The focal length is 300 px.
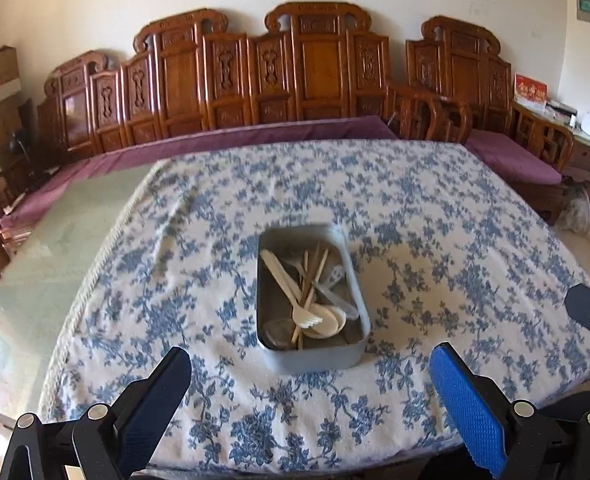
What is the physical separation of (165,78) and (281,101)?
25.09 inches

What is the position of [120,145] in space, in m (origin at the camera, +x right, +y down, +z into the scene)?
(-0.987, -0.550, 1.422)

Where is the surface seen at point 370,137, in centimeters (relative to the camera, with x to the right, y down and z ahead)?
(32.0, -44.5, 119.9)

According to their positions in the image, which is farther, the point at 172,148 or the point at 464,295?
the point at 172,148

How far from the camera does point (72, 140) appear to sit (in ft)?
4.526

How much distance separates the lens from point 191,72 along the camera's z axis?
129.3 centimetres

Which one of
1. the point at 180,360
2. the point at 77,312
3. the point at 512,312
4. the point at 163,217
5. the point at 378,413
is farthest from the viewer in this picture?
the point at 163,217

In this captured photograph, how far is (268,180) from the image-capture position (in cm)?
68.4

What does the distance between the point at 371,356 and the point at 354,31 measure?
59.19 inches

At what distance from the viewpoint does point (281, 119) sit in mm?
1426

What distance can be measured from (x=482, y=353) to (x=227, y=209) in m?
0.522

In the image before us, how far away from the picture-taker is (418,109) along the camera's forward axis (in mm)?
1031

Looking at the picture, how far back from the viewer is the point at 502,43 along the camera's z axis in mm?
1180

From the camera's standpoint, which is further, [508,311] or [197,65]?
[197,65]

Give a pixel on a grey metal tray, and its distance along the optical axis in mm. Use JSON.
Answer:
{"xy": [312, 355], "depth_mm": 289}

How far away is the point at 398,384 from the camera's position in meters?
0.297

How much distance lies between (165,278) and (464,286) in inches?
18.75

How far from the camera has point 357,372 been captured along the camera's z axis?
31.4 cm

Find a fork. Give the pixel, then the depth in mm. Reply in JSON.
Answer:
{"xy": [307, 320], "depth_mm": 340}
